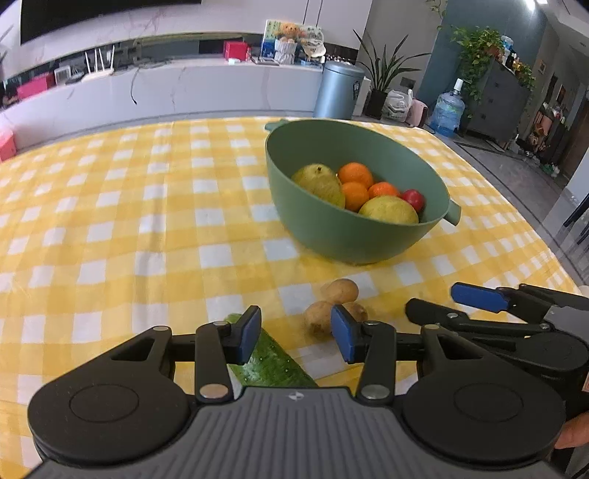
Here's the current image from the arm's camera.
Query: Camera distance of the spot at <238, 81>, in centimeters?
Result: 138.8 centimeters.
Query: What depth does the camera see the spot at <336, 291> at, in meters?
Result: 0.224 meters.
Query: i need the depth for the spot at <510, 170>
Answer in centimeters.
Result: 212.2 centimeters.
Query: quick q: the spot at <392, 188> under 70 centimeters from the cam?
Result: Yes.
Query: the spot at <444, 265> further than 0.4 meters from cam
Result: No.
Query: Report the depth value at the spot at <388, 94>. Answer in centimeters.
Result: 184.7 centimeters.
